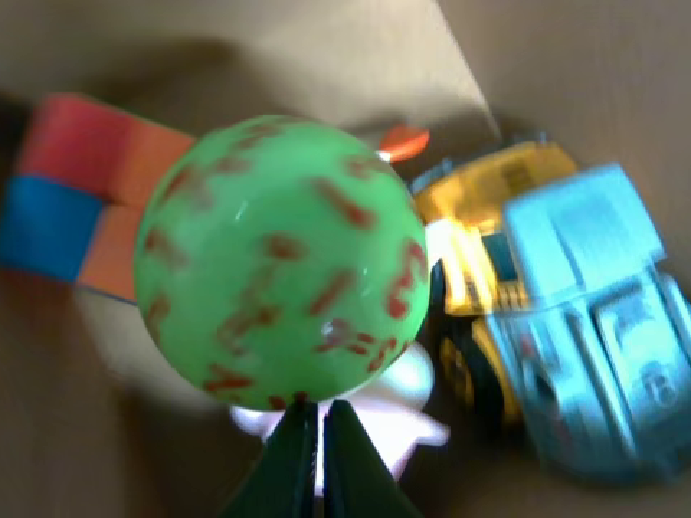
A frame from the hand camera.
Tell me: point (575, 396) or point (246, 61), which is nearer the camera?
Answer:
point (575, 396)
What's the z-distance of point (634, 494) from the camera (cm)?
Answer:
12.3
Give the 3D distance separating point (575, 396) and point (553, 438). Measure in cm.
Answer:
1.7
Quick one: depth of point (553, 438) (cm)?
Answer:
13.4
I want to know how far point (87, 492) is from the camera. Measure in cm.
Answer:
11.5
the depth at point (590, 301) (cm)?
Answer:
12.4
